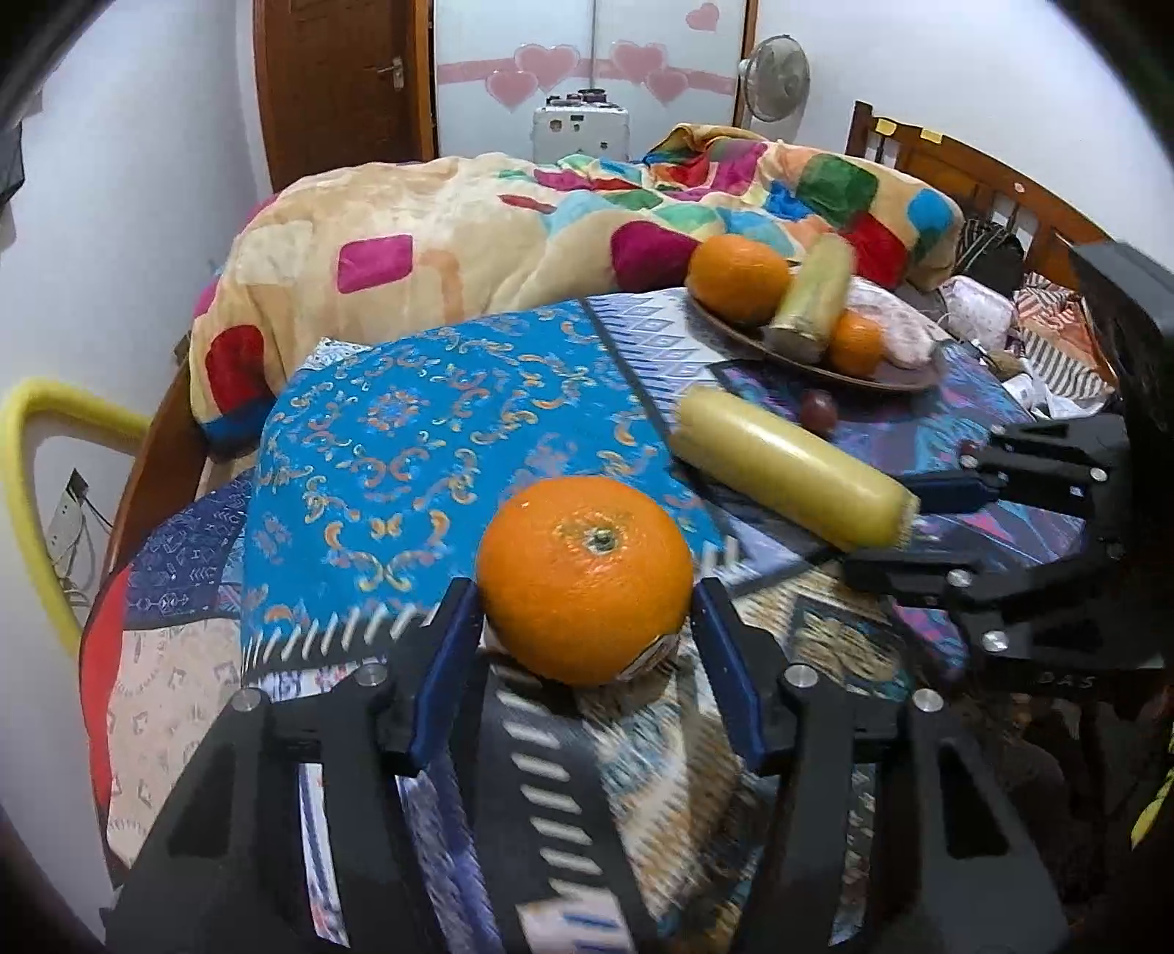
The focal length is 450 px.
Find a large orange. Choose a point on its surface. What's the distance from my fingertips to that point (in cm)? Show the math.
Where the fingertips would meet: at (587, 590), depth ≈ 13.1 cm
Large orange: at (584, 580), depth ≈ 10.5 cm
Ahead = object depth − fingertip depth = 10.5 − 13.1 = -2.6 cm
Right of the fingertips ≈ -0.1 cm
Down from the fingertips ≈ -0.9 cm
Straight-line distance = √(ahead² + right² + down²) = √((-2.6)² + (-0.1)² + (-0.9)²) = 2.8 cm
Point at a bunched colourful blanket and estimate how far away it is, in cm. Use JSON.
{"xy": [456, 220], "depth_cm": 47.4}
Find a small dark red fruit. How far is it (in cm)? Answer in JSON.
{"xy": [819, 411], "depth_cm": 20.5}
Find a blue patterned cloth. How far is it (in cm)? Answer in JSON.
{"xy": [441, 455], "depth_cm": 20.0}
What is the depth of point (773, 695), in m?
0.071
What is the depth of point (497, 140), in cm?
154.8
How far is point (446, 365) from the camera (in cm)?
24.6
